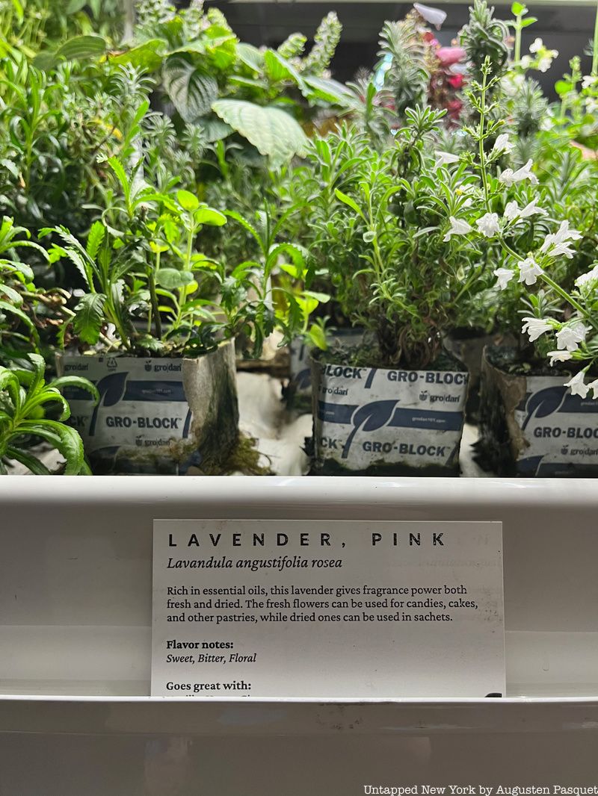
The real width of the grow block wrapper located at (155,411) is roughly 6.1 cm.
The true length of the potted herb plant located at (391,299), not its pixel size, is 19.3 cm.
From the lens, the green leaf located at (264,128) is about 61.0 cm away.
